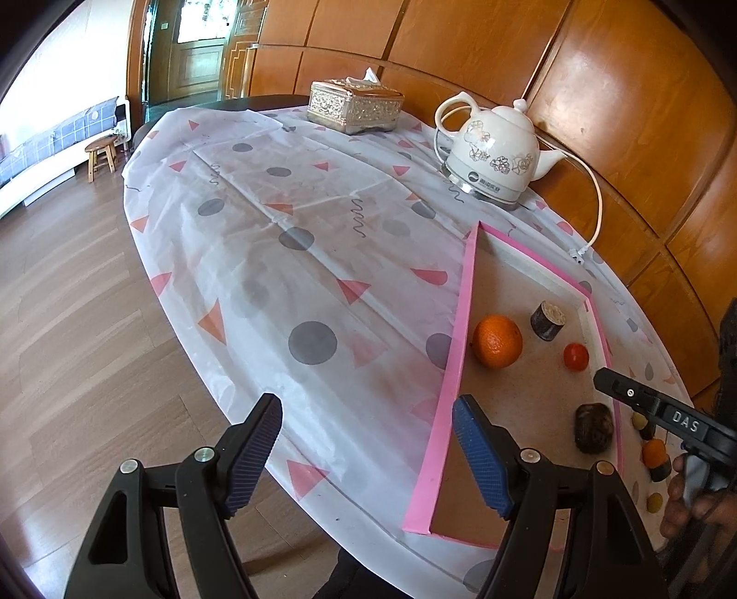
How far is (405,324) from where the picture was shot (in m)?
0.206

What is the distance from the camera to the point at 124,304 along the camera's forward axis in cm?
68.4

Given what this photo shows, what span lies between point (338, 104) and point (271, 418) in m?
0.528

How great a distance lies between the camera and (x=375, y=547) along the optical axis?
12.9 cm

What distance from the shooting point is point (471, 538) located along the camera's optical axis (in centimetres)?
12.3

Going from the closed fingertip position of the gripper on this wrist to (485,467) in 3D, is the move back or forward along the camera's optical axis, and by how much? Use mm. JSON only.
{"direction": "back", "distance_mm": 54}

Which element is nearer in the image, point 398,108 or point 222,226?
point 222,226

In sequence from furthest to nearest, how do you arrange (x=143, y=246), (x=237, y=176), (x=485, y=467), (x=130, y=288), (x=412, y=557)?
(x=130, y=288)
(x=237, y=176)
(x=143, y=246)
(x=412, y=557)
(x=485, y=467)

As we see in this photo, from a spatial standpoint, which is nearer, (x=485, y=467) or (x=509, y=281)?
(x=485, y=467)

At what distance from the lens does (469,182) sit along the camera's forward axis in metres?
0.404

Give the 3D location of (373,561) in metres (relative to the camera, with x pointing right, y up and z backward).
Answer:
(0.004, -0.145, -0.125)

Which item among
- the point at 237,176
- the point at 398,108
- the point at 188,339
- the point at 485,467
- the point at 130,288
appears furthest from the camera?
the point at 130,288

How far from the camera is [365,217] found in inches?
11.11

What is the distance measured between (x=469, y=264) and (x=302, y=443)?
0.198 metres

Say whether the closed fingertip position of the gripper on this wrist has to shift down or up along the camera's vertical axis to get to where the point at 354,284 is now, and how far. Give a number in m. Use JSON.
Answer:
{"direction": "up", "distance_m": 0.063}

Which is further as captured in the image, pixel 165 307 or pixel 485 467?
pixel 165 307

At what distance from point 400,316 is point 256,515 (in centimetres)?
59.7

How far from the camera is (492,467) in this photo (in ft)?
0.235

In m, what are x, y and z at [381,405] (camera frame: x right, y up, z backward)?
(0.009, -0.051, -0.167)

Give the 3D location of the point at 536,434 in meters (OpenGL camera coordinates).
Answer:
(0.131, -0.087, -0.177)

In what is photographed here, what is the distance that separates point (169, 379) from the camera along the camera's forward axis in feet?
2.031

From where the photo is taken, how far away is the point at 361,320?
19.8cm

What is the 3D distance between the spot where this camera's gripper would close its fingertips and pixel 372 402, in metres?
0.038

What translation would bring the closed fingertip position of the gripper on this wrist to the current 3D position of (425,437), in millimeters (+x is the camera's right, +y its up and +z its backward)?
(37, -37, -30)

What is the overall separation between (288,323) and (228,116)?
51.2 centimetres

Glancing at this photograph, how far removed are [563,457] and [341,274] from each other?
0.778 ft

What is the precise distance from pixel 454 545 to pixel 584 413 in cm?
15.2
